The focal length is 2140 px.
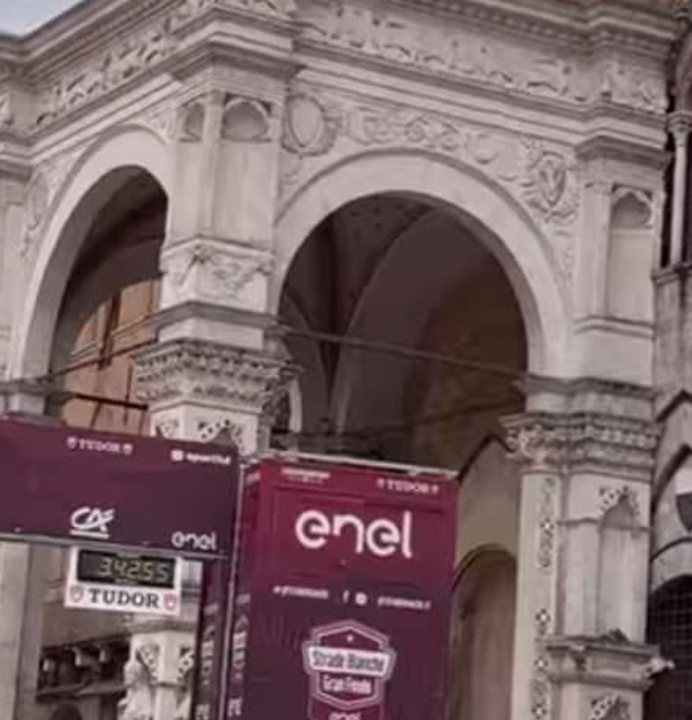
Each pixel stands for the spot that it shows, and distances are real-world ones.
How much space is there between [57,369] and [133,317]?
14.7m

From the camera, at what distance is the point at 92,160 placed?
24.9 m

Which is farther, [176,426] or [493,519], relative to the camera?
[493,519]

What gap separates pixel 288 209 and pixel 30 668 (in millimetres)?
6496

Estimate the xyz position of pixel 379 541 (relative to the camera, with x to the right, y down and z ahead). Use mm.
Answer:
(305, 1674, 19599)

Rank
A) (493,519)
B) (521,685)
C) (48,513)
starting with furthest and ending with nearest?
(493,519) → (521,685) → (48,513)

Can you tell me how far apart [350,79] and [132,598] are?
263 inches

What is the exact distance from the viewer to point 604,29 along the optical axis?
24.7 m

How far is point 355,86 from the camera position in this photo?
2342 cm

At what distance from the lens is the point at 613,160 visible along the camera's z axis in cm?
2469

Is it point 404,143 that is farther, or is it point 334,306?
point 334,306

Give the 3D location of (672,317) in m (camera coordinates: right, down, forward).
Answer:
(3.91, -0.51, 25.80)

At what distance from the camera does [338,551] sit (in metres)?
19.4

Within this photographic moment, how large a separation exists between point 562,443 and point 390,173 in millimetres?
3578

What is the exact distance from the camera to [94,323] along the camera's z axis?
41.6 metres

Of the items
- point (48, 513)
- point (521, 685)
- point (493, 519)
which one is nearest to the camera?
point (48, 513)

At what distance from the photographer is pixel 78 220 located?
25484 mm

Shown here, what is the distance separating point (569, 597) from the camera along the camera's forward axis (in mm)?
23588

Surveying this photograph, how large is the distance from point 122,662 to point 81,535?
16440mm

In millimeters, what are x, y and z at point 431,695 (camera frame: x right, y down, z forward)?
(785, 3085, 19567)

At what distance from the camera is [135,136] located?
23956 millimetres

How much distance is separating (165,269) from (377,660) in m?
5.11

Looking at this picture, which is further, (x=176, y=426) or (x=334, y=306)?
(x=334, y=306)
